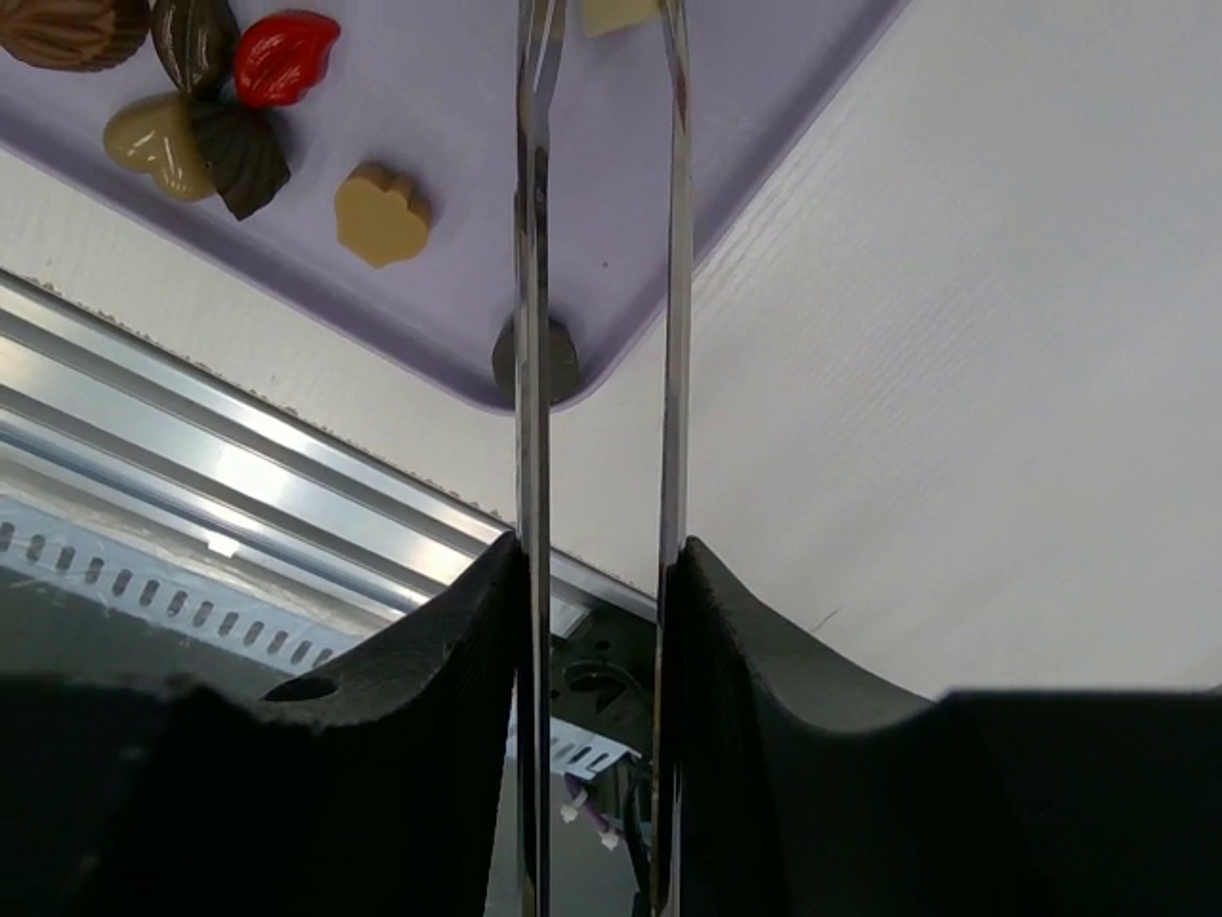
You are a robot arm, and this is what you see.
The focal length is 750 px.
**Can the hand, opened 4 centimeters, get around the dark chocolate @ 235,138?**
Yes

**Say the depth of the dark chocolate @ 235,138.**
19.3 centimeters, roughly.

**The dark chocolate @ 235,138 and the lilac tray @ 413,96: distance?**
Around 4.8 centimeters.

